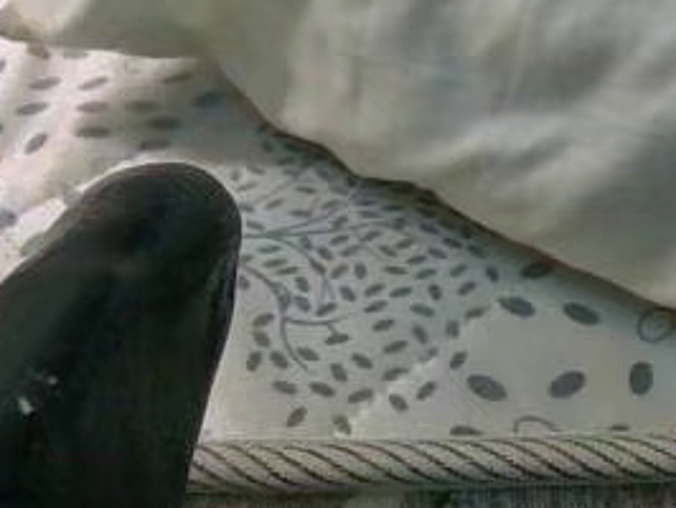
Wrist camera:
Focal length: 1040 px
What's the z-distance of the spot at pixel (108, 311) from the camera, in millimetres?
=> 76
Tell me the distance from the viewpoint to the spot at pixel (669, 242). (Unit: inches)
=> 7.8
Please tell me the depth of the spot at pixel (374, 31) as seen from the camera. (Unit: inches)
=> 8.6
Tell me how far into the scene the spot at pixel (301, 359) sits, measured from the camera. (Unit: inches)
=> 9.0
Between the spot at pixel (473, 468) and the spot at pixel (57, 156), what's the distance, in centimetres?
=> 14.4
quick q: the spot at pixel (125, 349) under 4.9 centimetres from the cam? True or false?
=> false
